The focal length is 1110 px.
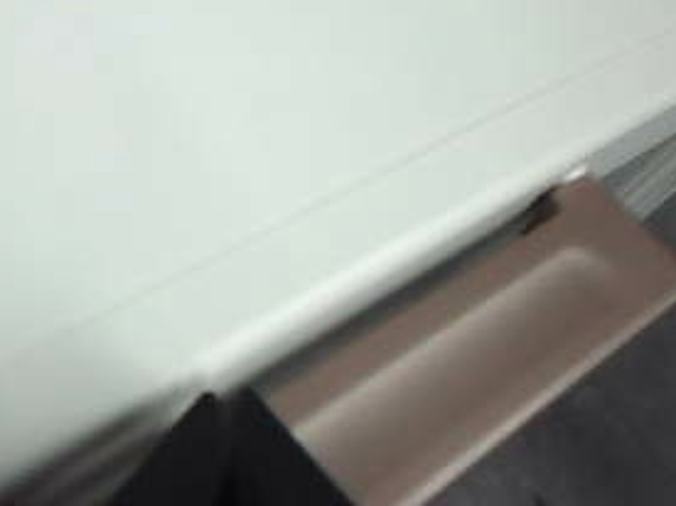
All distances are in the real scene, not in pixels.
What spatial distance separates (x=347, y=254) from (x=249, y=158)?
0.02 meters

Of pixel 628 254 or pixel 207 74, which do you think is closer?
pixel 207 74

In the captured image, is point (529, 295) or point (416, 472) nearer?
point (416, 472)

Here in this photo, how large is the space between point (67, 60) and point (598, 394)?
331mm

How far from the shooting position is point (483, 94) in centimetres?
18.9

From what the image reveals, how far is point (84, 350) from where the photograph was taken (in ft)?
0.45

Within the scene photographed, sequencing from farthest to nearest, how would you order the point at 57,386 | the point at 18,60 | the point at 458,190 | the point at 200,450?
the point at 458,190 → the point at 18,60 → the point at 57,386 → the point at 200,450

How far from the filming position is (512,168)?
0.18 m

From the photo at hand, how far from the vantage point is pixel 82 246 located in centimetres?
14.4

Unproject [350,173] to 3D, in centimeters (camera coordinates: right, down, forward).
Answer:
(0.2, -1.2, 16.9)

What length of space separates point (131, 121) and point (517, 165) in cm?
6.4

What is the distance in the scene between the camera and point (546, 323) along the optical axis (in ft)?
0.61

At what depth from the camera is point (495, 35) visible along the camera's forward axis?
0.20m

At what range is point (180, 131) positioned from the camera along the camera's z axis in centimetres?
16.0

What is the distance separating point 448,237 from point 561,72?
0.05 metres

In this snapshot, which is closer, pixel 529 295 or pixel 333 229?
pixel 333 229

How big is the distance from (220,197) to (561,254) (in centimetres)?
6.6

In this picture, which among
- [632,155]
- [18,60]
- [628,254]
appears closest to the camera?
[18,60]

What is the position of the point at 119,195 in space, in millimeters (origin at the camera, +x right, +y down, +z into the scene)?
(-30, -8, 150)

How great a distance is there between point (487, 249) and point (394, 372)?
0.04 m

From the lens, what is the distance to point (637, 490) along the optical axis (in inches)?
16.87

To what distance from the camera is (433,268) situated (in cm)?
18.5

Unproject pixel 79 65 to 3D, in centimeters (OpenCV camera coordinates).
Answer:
(-3.8, -2.7, 15.9)
